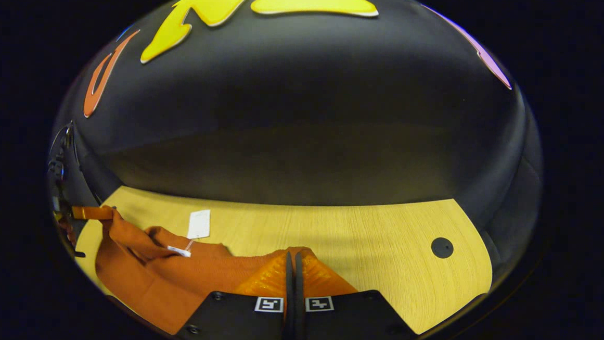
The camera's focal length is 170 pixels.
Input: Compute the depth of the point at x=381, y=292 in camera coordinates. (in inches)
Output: 5.1 in
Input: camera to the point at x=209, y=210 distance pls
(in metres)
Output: 0.297 m
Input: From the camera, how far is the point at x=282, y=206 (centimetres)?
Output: 29.2 cm
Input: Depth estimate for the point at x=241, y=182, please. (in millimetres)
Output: 258 mm
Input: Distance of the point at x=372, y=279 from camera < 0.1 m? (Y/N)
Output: N
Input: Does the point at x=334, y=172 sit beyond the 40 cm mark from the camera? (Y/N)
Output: N
